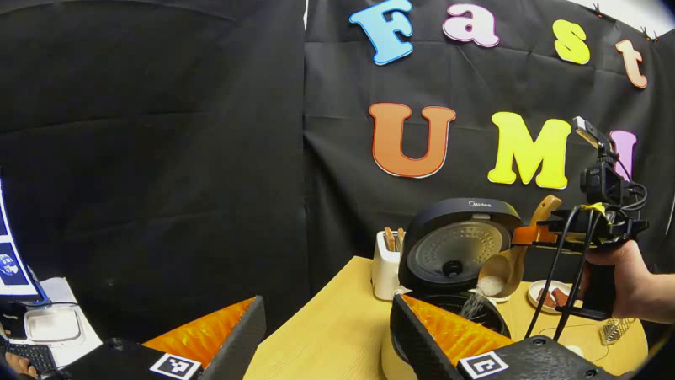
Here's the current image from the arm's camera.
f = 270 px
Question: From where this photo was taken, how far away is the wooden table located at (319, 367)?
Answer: Close to 417 millimetres.

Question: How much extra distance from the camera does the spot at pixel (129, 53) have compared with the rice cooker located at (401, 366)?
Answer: 108 millimetres farther.

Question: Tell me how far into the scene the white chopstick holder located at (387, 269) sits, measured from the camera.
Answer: Estimated at 659 millimetres.

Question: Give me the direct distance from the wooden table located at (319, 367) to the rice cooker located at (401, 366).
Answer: Estimated: 180 millimetres.

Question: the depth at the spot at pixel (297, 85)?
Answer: Estimated at 940 millimetres.

